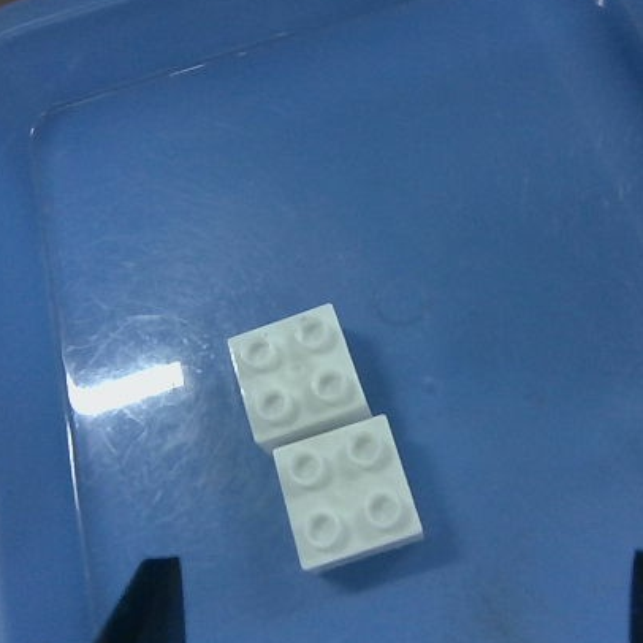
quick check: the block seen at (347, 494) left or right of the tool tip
Left
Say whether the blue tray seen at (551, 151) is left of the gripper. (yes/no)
No
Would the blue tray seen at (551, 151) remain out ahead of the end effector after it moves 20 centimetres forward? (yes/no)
No
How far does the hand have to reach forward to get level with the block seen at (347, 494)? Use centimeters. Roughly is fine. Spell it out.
Three centimetres
